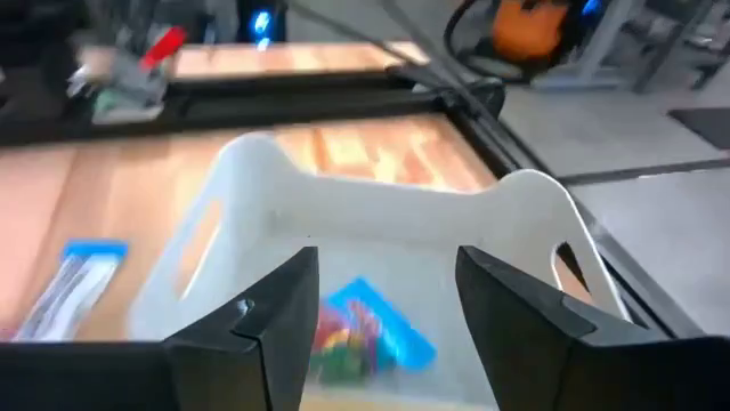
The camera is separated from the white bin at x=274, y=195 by 0.8 feet.
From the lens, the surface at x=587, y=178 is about 5.7 feet away.
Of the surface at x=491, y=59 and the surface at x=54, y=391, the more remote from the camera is the surface at x=491, y=59.
